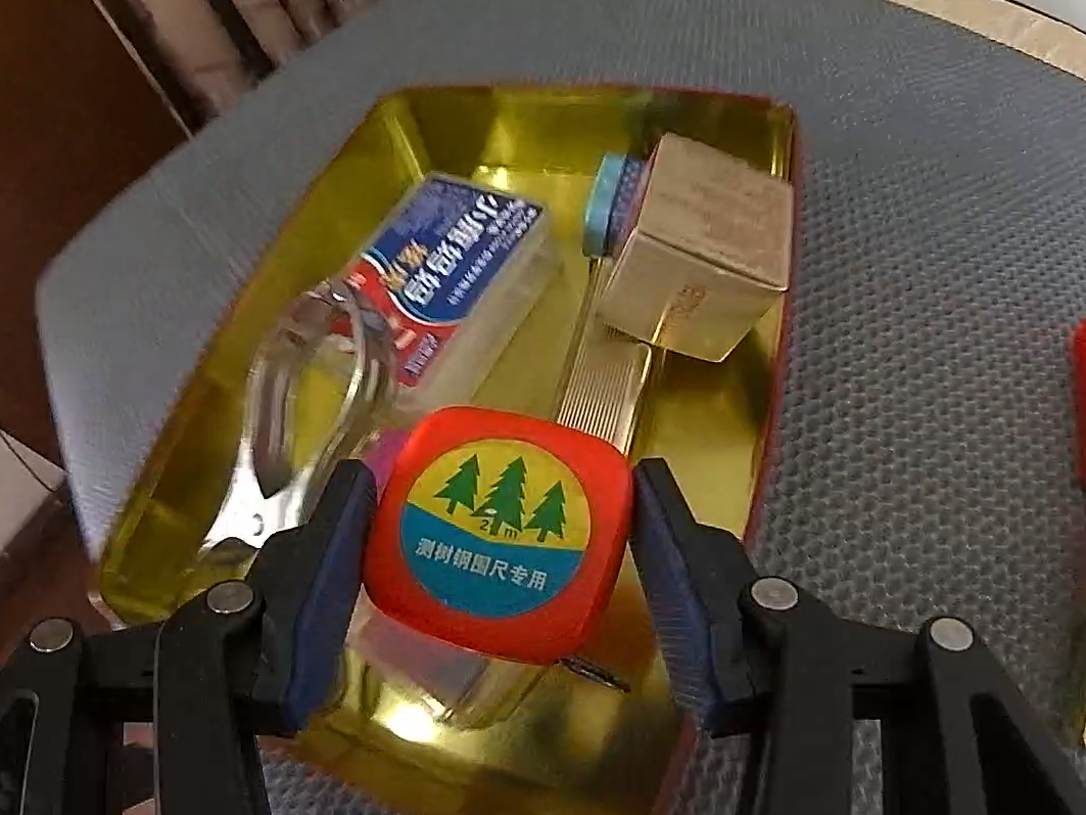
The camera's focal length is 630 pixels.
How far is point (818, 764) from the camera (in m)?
0.045
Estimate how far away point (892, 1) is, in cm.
29.0
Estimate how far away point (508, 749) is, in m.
0.144
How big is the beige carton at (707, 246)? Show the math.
Physical size ≈ 6.2 cm
Edge pixels: (664, 351), (744, 161)
Size in pixels = √((744 - 664)² + (351 - 161)²) = 206 px
